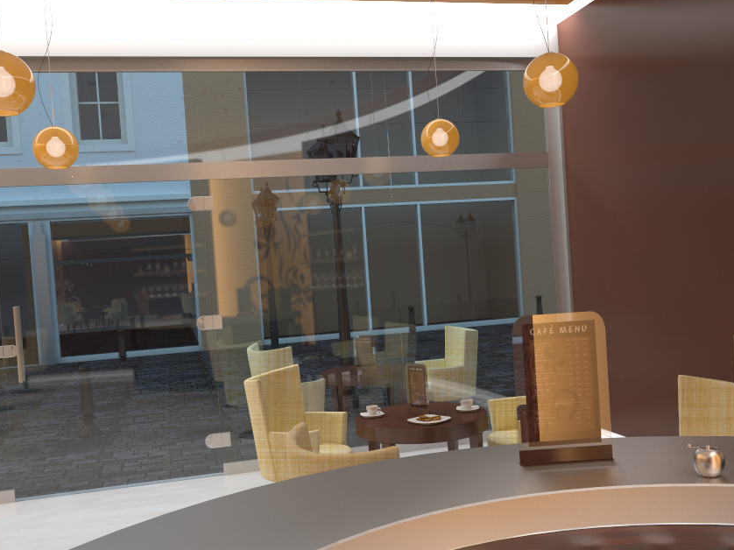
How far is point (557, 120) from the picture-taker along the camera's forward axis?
23.9ft

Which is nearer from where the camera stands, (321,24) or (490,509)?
(490,509)

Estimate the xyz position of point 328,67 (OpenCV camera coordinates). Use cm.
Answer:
(-33, -180, 678)

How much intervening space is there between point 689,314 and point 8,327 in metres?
5.20

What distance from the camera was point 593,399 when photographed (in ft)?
7.06

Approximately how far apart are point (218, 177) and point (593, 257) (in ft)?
10.9

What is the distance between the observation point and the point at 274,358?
6.66m

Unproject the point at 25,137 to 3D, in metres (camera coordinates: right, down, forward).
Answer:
(-2.71, -1.09, 6.18)

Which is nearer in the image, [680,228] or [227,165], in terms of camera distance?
[680,228]

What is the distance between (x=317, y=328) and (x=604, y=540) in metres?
4.80

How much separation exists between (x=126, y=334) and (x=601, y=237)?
410cm

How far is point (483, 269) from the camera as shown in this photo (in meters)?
7.14

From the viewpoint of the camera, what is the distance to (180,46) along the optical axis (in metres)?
6.40

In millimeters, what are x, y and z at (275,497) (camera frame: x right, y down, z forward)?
(-236, 574, 1996)

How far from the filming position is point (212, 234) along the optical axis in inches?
257

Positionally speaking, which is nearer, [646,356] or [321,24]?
[646,356]

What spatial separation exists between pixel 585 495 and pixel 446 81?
5.65 meters

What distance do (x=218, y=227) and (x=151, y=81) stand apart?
130cm

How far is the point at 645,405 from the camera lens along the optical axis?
6.24 meters

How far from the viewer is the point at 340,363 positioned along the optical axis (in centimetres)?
680

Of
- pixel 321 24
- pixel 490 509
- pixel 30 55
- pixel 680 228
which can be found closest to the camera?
pixel 490 509

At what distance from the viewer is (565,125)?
720cm

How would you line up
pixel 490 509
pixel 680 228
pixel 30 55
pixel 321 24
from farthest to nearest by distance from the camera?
pixel 321 24 > pixel 30 55 > pixel 680 228 > pixel 490 509
